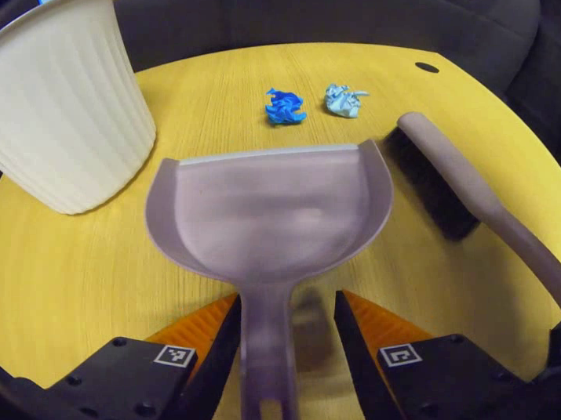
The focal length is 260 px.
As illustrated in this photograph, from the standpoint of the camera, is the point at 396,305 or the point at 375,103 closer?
the point at 396,305

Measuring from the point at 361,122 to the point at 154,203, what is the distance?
24.9 cm

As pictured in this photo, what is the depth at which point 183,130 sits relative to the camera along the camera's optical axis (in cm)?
28.4

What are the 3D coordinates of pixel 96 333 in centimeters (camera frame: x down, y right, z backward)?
(12.4, -16.3, -15.1)

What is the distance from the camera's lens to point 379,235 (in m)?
0.195

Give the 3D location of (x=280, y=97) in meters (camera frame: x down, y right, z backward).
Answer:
(-0.145, -0.001, -0.259)

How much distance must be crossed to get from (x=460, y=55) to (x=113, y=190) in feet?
2.653

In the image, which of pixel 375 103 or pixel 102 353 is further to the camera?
pixel 375 103

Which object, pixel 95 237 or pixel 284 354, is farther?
pixel 95 237

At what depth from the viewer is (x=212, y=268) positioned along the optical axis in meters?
0.165

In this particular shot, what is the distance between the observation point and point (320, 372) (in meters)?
0.138

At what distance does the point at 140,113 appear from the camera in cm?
22.1

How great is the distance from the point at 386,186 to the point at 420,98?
276mm

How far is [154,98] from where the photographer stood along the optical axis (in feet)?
1.115

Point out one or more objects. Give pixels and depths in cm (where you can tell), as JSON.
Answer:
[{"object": "blue paper ball", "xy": [285, 107], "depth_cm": 25.5}, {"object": "translucent grey dustpan", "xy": [267, 211], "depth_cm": 18.6}, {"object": "white ribbed garbage bin", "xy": [52, 101]}, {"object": "small broom", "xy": [482, 203], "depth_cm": 14.7}, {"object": "yellow desktop", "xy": [60, 289]}]

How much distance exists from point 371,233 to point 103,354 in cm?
16.1

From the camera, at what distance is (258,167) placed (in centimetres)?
19.4

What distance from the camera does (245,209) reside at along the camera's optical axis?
0.188m
